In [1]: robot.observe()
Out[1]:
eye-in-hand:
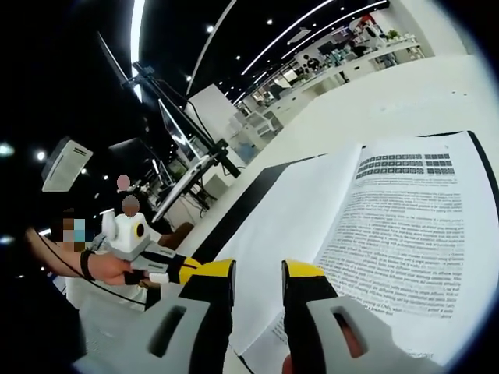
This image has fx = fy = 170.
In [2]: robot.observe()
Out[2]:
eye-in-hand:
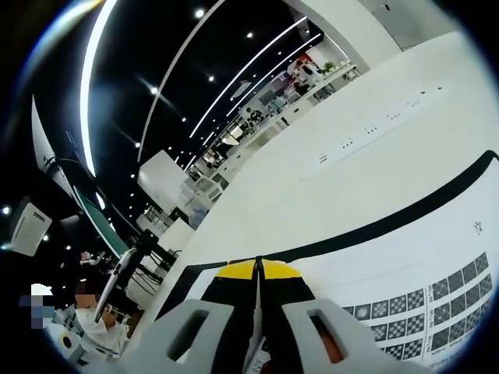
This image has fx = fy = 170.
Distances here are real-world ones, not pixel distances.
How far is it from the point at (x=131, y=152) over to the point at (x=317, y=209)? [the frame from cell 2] 456.5cm
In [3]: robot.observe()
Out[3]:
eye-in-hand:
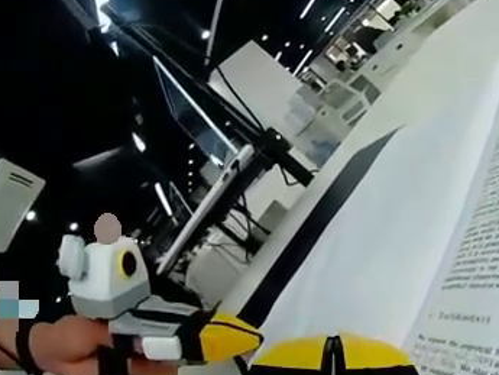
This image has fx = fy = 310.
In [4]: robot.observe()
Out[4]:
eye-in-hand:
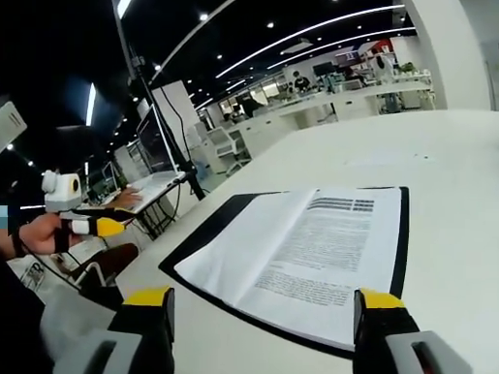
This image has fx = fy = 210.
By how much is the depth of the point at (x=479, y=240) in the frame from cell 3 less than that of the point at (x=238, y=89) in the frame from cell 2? 510.2cm
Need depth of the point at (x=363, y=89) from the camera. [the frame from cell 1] 41.8cm
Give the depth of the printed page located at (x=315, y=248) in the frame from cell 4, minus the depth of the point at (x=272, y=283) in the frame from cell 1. 13.2cm
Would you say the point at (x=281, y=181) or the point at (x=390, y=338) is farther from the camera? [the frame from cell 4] the point at (x=281, y=181)
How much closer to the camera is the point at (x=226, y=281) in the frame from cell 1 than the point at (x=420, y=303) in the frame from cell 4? 5.8cm
